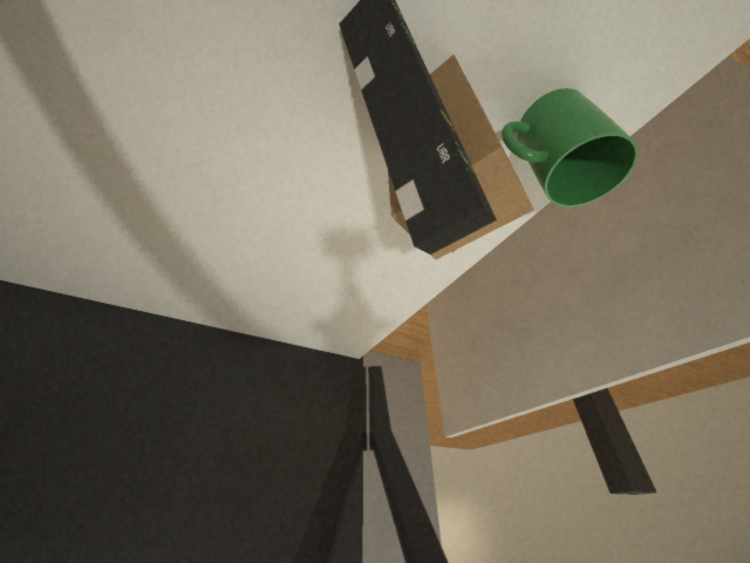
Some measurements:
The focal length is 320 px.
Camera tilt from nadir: 52 deg
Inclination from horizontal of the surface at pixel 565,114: 89 deg
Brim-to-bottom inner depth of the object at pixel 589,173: 3.5 inches
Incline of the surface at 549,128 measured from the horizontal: 89 deg
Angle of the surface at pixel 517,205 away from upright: 90 deg
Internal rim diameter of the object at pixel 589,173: 2.7 inches
